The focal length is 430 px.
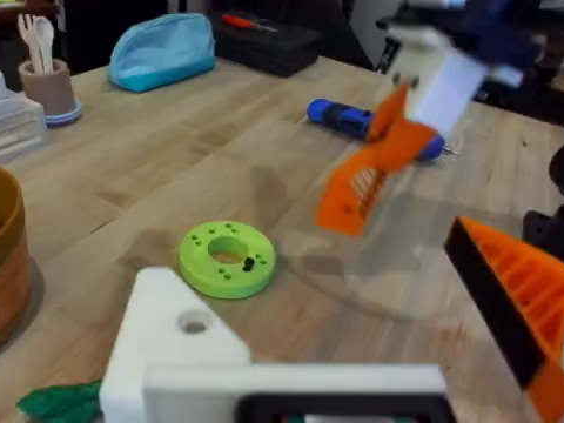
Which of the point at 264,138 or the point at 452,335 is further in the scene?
the point at 264,138

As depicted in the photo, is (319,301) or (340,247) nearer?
(319,301)

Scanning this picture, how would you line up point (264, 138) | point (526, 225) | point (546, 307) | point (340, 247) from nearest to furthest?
1. point (546, 307)
2. point (340, 247)
3. point (526, 225)
4. point (264, 138)

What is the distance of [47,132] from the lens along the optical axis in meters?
0.532

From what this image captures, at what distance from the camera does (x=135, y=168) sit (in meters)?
0.499

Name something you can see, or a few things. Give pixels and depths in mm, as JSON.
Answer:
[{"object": "disc", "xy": [226, 255], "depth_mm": 402}]

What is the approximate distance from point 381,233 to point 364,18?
237.0 centimetres

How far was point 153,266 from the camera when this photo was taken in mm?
375

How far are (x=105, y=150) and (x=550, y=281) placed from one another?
0.497 m

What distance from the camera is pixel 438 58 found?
0.289 m

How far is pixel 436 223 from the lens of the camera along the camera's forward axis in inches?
20.32

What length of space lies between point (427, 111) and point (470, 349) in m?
0.208

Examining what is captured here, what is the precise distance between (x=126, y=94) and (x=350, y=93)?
0.410 metres

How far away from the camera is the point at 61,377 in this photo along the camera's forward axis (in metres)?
0.282

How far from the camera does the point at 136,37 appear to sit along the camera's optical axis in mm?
639

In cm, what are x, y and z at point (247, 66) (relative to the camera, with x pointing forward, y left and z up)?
(85.0, 7.0, 28.8)

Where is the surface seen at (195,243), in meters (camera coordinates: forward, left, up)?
(0.388, 0.080, -0.030)

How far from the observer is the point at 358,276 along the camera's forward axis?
0.418 m
